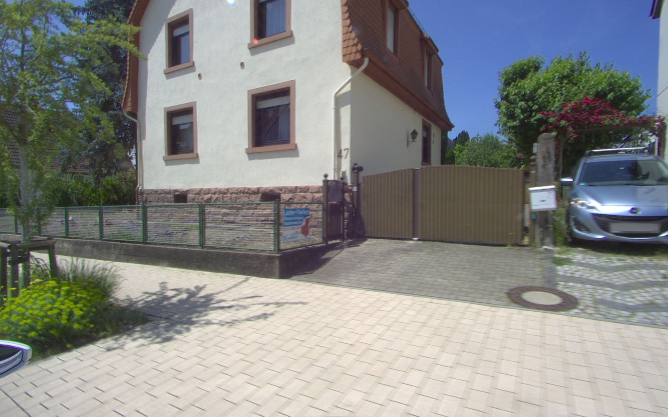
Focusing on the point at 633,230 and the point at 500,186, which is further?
the point at 500,186

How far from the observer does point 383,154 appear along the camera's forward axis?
9.84 metres

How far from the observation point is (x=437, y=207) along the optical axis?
7135mm

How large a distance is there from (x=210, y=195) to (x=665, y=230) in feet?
34.4

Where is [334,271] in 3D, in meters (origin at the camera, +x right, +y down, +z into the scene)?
(0.00, 0.97, 6.03)

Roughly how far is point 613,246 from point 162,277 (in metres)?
8.22

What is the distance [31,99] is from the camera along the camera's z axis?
11.8 feet

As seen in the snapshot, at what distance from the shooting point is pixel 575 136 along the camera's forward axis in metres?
11.8

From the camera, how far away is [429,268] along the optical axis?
18.8ft

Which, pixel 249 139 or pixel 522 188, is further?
pixel 249 139

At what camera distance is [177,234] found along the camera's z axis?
8.75 meters

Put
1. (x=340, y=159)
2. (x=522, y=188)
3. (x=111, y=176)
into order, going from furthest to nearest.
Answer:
(x=111, y=176) > (x=340, y=159) > (x=522, y=188)

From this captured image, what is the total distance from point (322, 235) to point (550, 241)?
169 inches

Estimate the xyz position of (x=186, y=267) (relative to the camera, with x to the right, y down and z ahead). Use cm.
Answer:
(-310, 105, 715)

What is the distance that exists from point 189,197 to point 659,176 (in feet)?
39.7

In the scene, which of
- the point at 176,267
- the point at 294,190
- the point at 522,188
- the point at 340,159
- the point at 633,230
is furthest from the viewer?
the point at 294,190

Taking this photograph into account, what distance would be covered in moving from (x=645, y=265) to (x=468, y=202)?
9.15 feet

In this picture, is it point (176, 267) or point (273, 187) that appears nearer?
point (176, 267)

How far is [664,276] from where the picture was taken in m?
4.60

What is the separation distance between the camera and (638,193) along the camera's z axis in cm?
558

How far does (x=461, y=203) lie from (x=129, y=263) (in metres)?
7.56

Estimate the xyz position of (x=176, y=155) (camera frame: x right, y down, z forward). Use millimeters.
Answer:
(-5258, -1904, 11404)

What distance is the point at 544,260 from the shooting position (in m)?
5.55
